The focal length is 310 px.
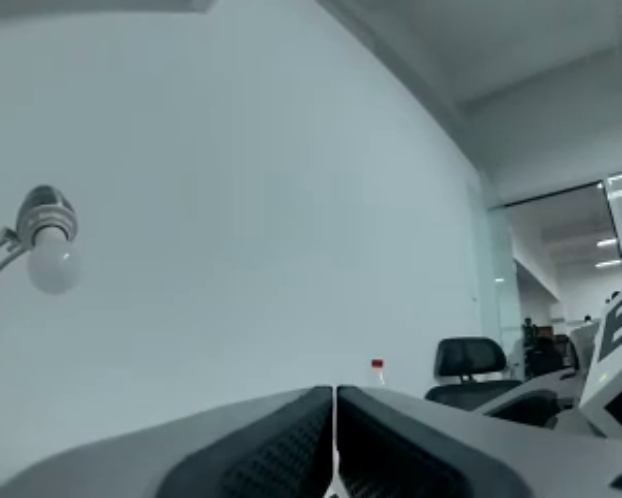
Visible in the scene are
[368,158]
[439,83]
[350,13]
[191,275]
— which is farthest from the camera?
[439,83]

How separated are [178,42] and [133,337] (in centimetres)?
69.3

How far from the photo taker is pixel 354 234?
1017 mm

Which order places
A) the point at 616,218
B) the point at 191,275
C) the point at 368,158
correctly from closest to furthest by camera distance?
the point at 191,275 → the point at 368,158 → the point at 616,218

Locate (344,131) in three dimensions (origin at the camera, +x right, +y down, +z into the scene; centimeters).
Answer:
(11.8, -43.0, 108.5)

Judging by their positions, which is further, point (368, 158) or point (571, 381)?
point (368, 158)

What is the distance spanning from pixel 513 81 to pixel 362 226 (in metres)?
2.66

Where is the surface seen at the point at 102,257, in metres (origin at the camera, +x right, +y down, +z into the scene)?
(-0.375, 0.017, 0.510)

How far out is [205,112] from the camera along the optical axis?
0.70m

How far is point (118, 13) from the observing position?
1.846ft

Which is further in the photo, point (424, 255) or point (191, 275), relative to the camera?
point (424, 255)

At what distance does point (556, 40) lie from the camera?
1.88 meters

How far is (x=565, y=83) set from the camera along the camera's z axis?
6.985ft

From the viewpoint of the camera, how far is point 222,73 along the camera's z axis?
75.1 cm

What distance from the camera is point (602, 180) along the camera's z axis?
1.89 meters

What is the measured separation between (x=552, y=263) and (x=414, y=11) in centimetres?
409.7

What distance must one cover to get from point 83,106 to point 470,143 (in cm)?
299.0

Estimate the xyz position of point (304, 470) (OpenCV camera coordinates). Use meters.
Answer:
(-0.003, 0.068, 0.085)

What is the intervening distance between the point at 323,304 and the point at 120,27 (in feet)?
2.84

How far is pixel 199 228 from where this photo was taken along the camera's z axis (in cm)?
65.2

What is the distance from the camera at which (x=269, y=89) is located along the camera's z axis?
864mm

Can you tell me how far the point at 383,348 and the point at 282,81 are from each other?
3.065ft

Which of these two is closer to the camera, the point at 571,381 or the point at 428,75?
the point at 571,381
